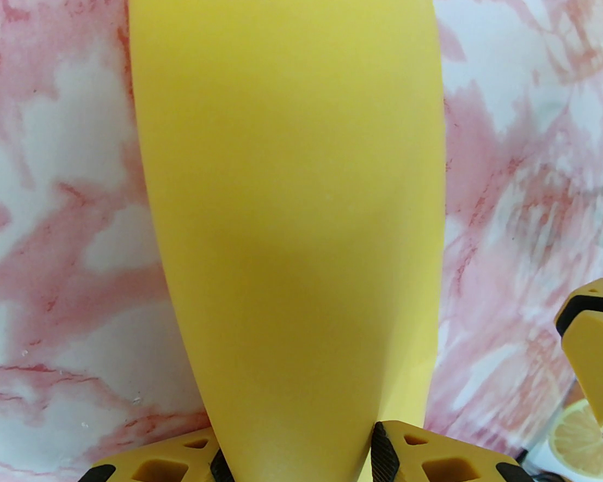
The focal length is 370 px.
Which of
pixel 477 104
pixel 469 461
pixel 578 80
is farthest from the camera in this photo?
pixel 578 80

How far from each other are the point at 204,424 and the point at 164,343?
0.089 feet

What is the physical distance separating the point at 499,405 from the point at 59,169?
0.267 meters

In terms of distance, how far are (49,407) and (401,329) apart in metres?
0.092

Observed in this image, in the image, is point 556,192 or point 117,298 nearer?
point 117,298

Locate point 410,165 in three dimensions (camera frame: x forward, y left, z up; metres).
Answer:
(0.084, -0.026, 0.018)

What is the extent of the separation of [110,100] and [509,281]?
16.9 centimetres

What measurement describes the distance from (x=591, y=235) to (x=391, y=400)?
27.5 cm

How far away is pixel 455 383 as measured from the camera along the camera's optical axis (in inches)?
5.89

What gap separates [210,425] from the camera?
8.3cm

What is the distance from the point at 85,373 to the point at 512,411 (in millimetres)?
302

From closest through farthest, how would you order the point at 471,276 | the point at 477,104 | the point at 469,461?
the point at 469,461, the point at 477,104, the point at 471,276

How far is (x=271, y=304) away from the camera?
2.65 inches

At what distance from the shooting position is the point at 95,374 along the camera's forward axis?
6.4cm

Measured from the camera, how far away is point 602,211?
0.850 ft

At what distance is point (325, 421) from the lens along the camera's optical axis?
0.078 m

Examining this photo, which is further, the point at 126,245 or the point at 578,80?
the point at 578,80

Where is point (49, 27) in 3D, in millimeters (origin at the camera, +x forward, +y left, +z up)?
(43, 44, 38)

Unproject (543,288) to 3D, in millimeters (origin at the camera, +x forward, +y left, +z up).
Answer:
(188, -149, -27)

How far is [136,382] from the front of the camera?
7.0cm

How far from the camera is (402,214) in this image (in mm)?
84

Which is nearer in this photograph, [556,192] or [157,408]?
[157,408]

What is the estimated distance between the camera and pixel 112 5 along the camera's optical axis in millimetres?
48
